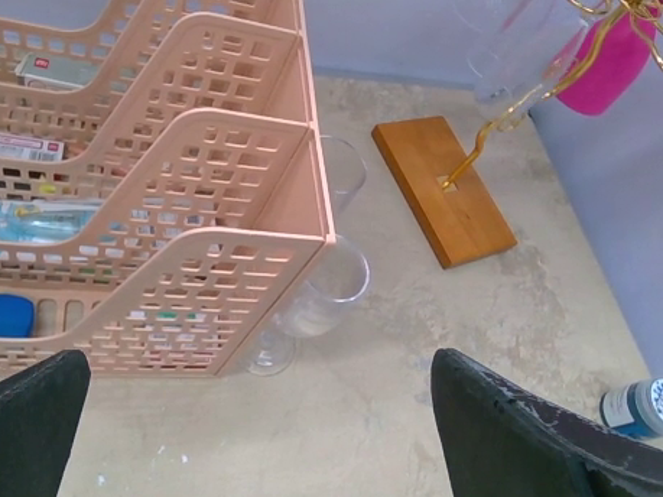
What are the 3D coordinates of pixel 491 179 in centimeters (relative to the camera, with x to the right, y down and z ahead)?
(22.9, -9.8, 83.0)

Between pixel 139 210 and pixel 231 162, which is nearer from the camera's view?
pixel 231 162

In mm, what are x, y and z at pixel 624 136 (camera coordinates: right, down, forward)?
(416, -159, 832)

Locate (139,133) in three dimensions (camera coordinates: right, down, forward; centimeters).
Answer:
(-15.7, -9.4, 45.1)

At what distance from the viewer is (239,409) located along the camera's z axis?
52.4cm

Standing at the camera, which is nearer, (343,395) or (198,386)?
(198,386)

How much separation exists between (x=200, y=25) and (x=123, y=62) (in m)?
0.153

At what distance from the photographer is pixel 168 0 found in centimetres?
43.6

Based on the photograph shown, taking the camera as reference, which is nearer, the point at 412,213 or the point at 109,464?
the point at 109,464

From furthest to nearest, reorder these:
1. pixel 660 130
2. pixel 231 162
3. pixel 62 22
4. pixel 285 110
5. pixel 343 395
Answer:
pixel 660 130
pixel 62 22
pixel 343 395
pixel 285 110
pixel 231 162

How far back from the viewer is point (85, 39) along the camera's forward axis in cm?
55.1

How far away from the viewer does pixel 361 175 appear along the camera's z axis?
0.432 metres

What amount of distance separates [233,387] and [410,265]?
274 mm

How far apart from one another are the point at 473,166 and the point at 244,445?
1.619 ft

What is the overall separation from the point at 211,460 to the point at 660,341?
63.2 centimetres

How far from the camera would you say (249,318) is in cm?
40.4

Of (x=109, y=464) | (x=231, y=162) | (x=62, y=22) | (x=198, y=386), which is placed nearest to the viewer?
(x=231, y=162)

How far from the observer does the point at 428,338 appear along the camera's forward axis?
65.2cm

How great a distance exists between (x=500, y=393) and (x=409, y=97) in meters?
0.779

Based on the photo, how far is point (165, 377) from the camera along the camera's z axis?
508mm

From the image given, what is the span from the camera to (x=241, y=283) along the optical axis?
13.73 inches

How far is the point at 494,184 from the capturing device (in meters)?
0.826

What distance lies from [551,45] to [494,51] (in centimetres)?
5.8
